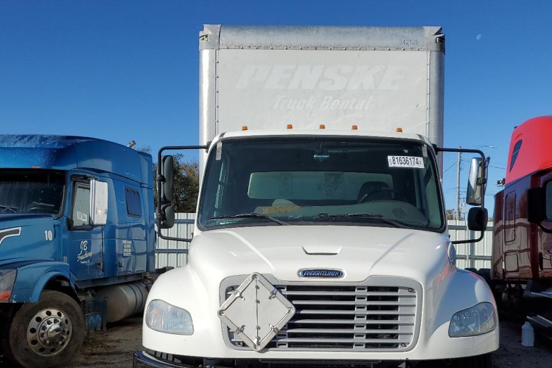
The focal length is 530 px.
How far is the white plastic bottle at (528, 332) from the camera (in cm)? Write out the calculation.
Edges: (527, 321), (527, 347)
True size ≈ 39.6 cm
Size in pixels = 347 − 321 = 26 px
Depth = focal length × true size ÷ size in pixels = 530 × 39.6 ÷ 26 = 807.2 cm
